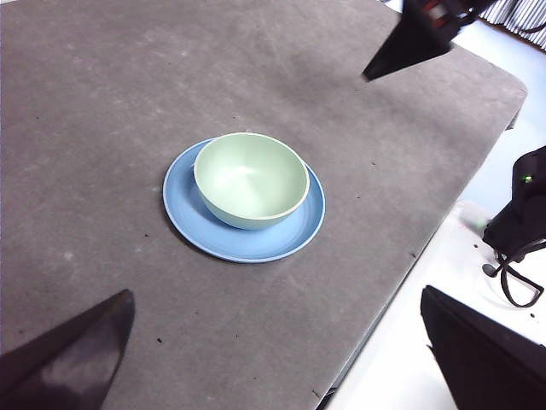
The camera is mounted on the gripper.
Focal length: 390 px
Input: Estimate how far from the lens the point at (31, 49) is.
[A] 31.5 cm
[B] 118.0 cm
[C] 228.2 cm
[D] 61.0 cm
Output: D
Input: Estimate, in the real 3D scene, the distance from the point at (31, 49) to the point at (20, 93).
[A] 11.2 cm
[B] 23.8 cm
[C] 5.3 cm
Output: A
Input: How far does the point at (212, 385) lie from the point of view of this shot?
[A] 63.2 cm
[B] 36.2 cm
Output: B
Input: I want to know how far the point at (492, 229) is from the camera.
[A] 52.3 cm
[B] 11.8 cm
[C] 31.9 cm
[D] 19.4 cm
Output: A
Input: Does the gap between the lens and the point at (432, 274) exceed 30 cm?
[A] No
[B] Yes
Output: B
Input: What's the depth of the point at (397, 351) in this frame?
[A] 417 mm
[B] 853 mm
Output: A
